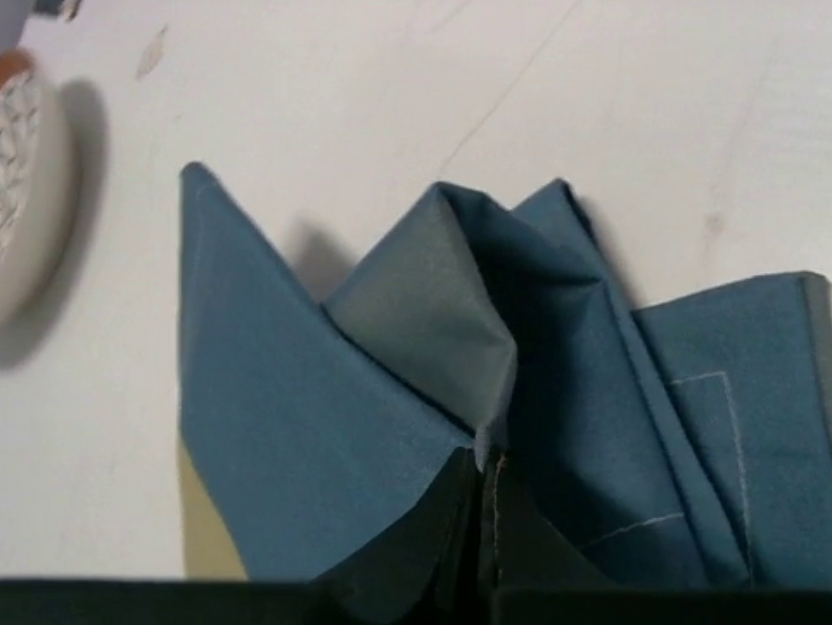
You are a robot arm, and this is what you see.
The gripper needs to line up with the folded blue-and-tan cloth placemat at (307, 397); what side-to-side move does that take?
A) left 52 millimetres B) right 52 millimetres
A
Along the line the hand is pointing, how far ahead of the fingertips does the folded blue-and-tan cloth placemat at (307, 397) lie?
A) 26 millimetres B) 37 millimetres
B
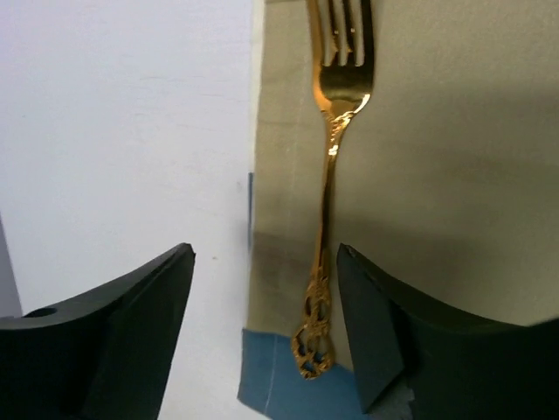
The gripper needs to line up with the gold fork at (324, 218); what side-to-side move does that take?
A) left 27 millimetres B) right 27 millimetres
B
Along the line the hand is pointing, how far ahead of the fingertips does the gold fork at (324, 218) lie?
A) 76 millimetres B) 37 millimetres C) 18 millimetres
C
